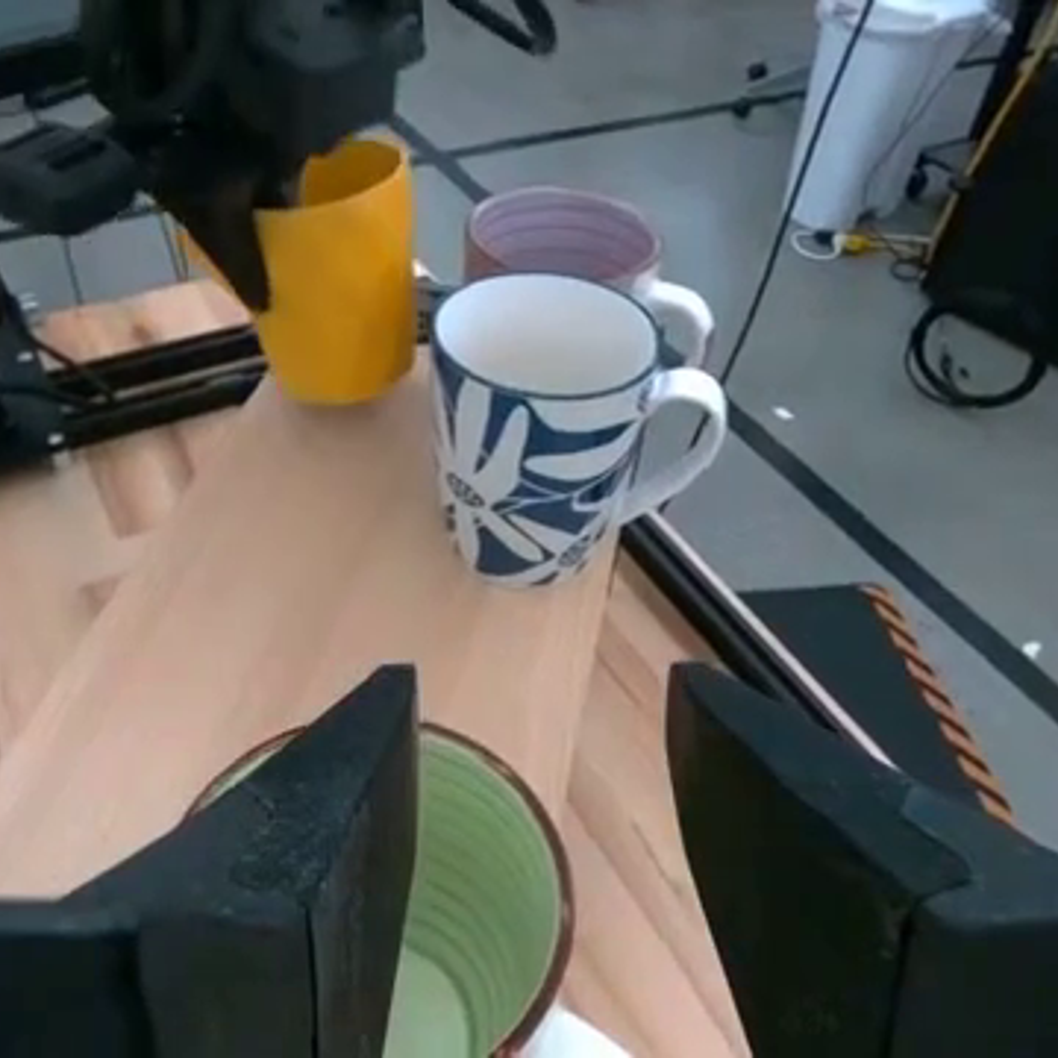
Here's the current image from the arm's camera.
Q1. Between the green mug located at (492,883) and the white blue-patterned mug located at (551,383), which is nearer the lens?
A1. the green mug

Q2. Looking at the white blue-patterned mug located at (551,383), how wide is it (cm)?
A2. about 10.8 cm

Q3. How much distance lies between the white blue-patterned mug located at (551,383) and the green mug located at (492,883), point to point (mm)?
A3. about 174 mm

